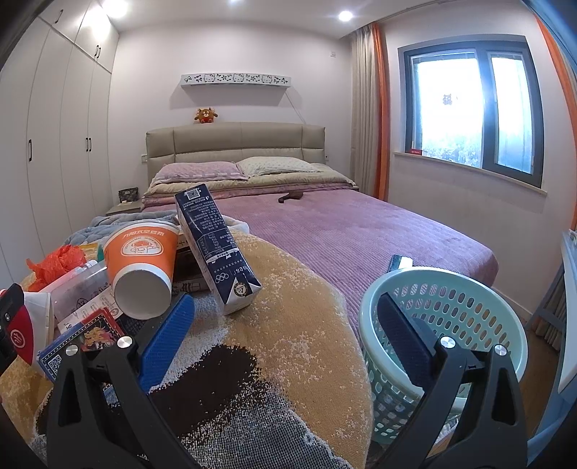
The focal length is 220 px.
Operator: How far into the scene is the point at (463, 230), counting from the camera? No need to be exact. Tell me briefly.
Robot: It's roughly 5 feet from the lens.
Operator: farther from camera: the point at (348, 180) than the point at (415, 367)?
Robot: Yep
Operator: Has the point at (337, 60) got more than 3 feet of space between it and the camera?
Robot: Yep
